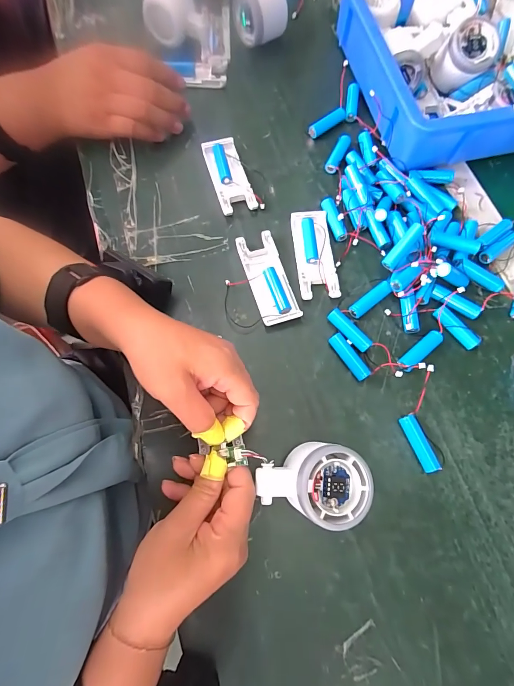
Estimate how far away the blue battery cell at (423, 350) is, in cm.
33.9
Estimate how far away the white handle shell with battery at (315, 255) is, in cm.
37.2
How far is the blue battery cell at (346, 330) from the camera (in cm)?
34.2
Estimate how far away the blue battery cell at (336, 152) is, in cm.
41.9
